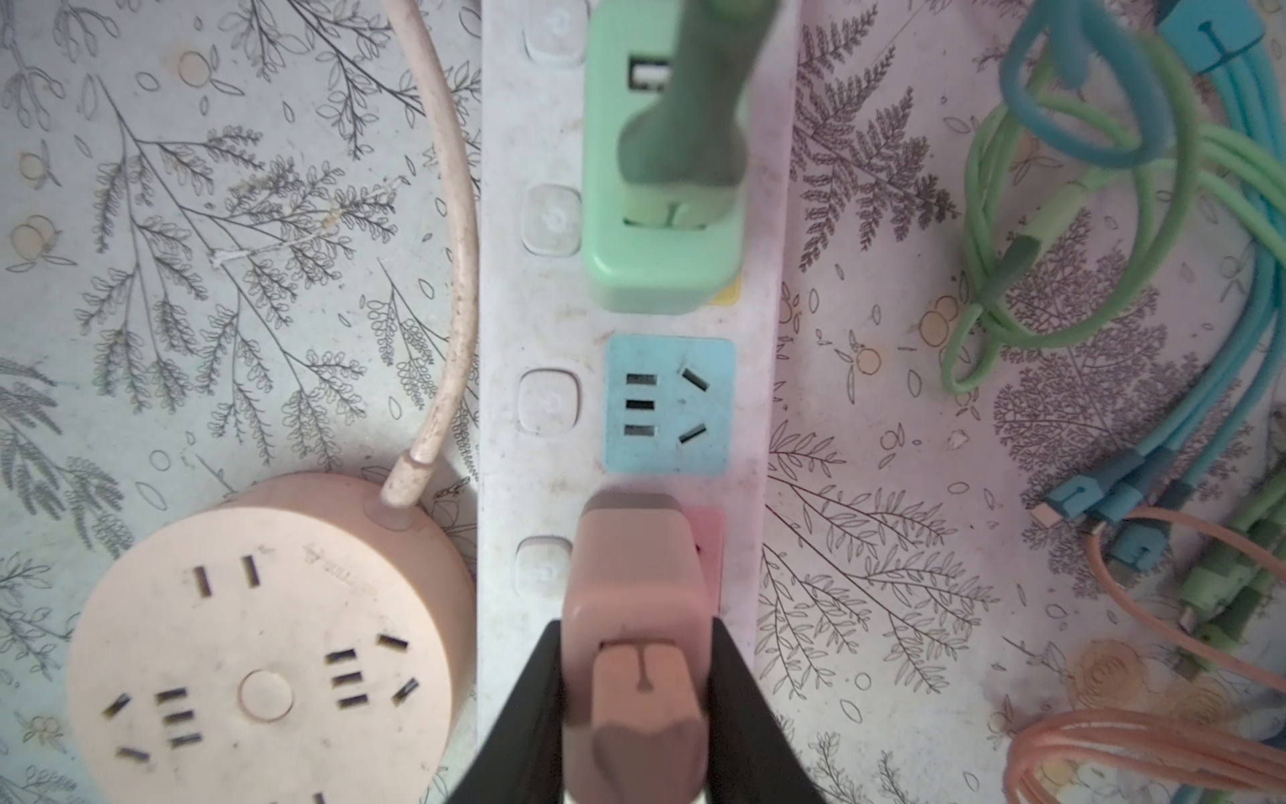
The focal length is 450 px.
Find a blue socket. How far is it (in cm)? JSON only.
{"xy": [670, 406], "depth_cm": 11.8}
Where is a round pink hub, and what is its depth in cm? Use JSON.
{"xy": [265, 640], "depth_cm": 12.0}
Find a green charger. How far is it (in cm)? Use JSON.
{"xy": [662, 230], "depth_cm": 6.7}
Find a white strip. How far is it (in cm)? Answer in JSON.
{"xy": [759, 417], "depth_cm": 12.0}
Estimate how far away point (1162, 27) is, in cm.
13.0
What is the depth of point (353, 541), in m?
0.119
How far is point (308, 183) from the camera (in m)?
0.136
